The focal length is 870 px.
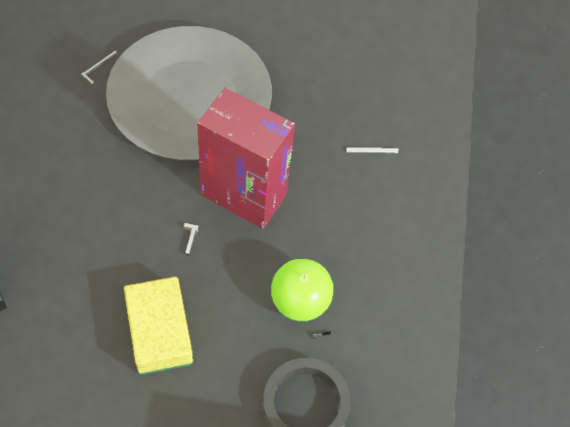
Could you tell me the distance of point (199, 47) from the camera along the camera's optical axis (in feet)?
4.04

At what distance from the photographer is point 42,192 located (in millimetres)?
1118

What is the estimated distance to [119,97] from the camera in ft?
3.86

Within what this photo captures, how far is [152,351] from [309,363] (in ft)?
0.59

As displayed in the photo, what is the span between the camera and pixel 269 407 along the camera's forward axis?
3.207 ft

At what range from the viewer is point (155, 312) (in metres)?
1.01

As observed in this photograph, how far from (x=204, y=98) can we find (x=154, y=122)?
7.8 centimetres

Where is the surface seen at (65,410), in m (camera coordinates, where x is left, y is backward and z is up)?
(0.249, -0.986, -0.224)

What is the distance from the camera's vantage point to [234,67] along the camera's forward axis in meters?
1.22

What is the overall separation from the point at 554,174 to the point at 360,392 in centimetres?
117.2

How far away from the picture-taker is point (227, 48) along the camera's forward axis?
1229 millimetres

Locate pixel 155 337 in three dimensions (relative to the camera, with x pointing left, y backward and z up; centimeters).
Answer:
(14.8, -99.2, -14.1)

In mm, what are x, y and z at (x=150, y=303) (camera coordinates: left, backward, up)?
(156, -1011, -105)

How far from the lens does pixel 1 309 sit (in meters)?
1.03

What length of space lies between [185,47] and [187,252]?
323mm

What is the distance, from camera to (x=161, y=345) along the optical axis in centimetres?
98.7
